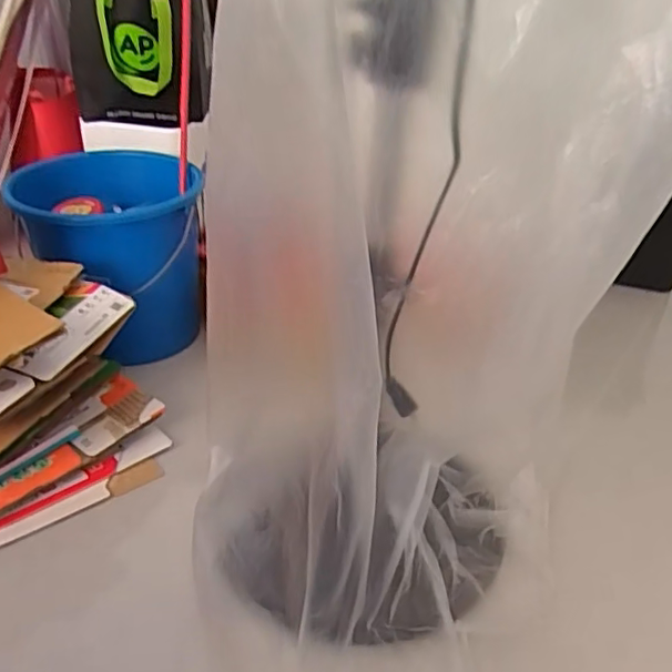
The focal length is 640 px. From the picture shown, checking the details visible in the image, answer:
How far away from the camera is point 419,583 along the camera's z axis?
2.089 ft

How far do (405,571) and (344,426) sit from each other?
0.22 meters

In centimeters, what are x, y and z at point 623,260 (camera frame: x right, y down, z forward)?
(21.4, -5.1, 50.1)

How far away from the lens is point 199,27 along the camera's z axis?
1158 mm

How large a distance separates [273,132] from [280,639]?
0.83 metres

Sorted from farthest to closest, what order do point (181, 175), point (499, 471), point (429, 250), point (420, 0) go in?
point (181, 175), point (499, 471), point (429, 250), point (420, 0)

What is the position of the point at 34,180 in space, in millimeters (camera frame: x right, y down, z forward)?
(-498, -244, 1125)

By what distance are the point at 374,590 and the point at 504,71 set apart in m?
0.47

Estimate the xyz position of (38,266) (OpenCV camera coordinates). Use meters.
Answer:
(-0.398, -0.084, 0.887)

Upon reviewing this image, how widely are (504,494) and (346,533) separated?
277mm

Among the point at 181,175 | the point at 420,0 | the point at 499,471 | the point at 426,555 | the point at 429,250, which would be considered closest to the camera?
the point at 420,0

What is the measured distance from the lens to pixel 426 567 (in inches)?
25.31

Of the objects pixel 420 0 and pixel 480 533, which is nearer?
pixel 420 0

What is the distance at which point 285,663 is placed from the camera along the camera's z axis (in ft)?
1.90

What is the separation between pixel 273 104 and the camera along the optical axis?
1.11 metres

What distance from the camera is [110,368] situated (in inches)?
36.66

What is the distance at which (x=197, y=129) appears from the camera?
1.20m

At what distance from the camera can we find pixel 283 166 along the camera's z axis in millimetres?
1188

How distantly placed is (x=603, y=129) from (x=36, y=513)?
714 mm

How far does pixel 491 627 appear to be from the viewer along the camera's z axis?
2.165 feet

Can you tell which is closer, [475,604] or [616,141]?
[616,141]

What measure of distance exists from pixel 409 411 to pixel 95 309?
483 mm

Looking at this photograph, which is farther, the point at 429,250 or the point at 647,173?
the point at 429,250
